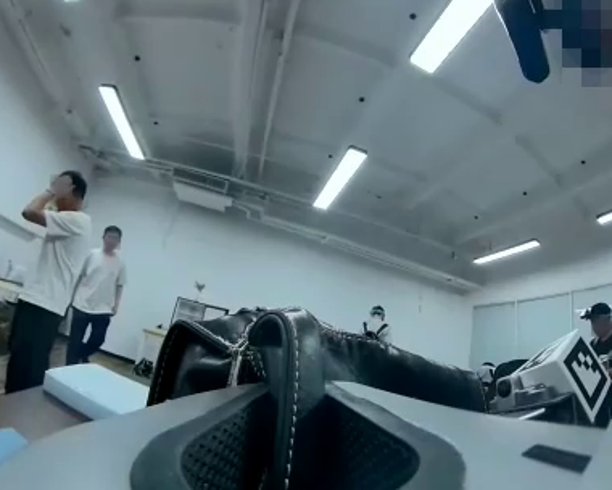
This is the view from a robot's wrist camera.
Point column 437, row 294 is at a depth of 5.12 meters.
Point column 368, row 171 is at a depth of 3.88 meters.
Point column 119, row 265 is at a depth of 2.33 meters.
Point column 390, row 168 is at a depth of 3.70 meters.
